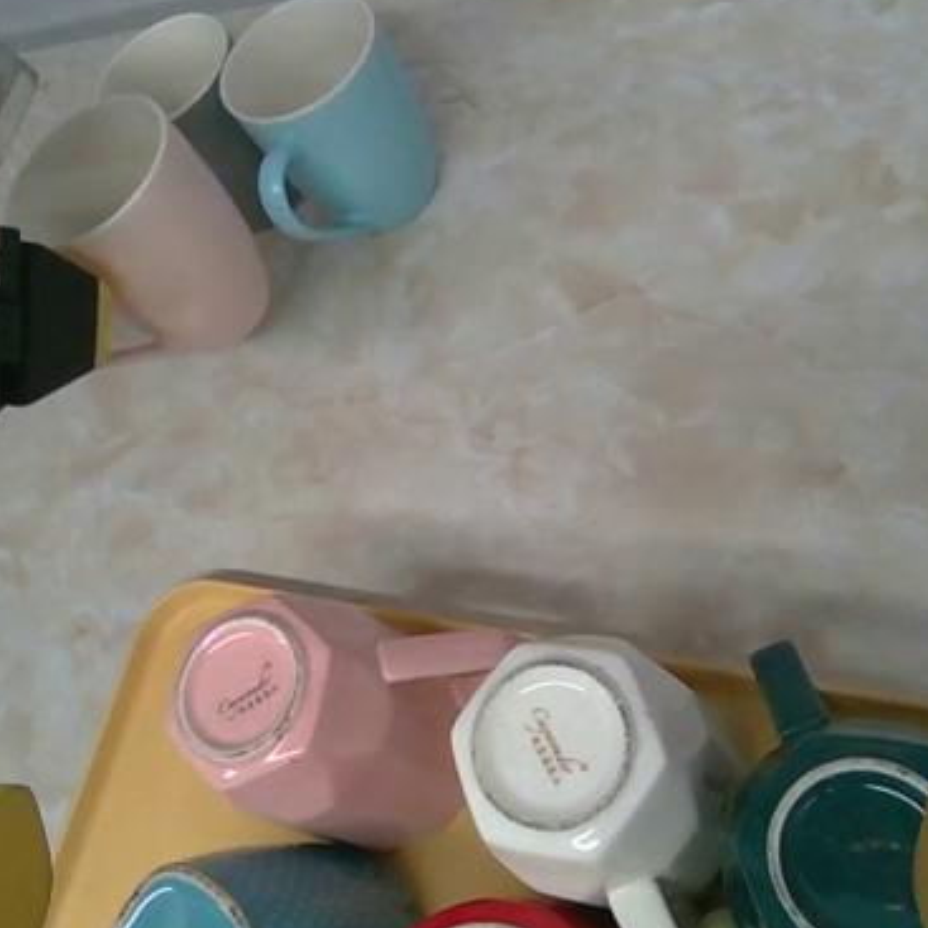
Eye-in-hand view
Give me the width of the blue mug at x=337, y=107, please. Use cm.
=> 8.3 cm
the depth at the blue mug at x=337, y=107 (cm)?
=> 45.2 cm
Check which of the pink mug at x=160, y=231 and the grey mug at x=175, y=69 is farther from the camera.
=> the grey mug
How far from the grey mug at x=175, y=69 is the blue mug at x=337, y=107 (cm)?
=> 13.5 cm
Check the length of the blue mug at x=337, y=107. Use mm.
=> 119 mm
